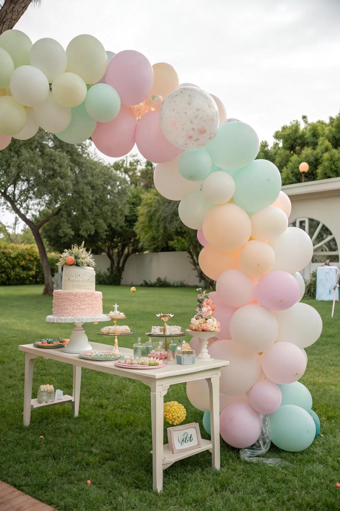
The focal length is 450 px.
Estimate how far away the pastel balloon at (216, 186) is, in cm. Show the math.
Endpoints: (218, 171), (218, 205)
Real span ≈ 28.0 cm
Span in pixels = 205 - 171 = 34 px
Distance = focal length · real span / span in pixels = 450 · 28.0 / 34 = 370.6 cm
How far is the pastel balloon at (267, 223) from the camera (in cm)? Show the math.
Endpoints: (251, 223), (288, 223)
Real span ≈ 31.6 cm
Span in pixels = 288 - 251 = 37 px
Distance = focal length · real span / span in pixels = 450 · 31.6 / 37 = 384.3 cm
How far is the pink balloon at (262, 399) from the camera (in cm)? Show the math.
Endpoints: (264, 379), (264, 414)
Real span ≈ 29.5 cm
Span in pixels = 414 - 379 = 35 px
Distance = focal length · real span / span in pixels = 450 · 29.5 / 35 = 379.3 cm
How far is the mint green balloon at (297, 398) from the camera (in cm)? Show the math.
Endpoints: (281, 397), (311, 397)
Real span ≈ 27.0 cm
Span in pixels = 311 - 281 = 30 px
Distance = focal length · real span / span in pixels = 450 · 27.0 / 30 = 405.0 cm
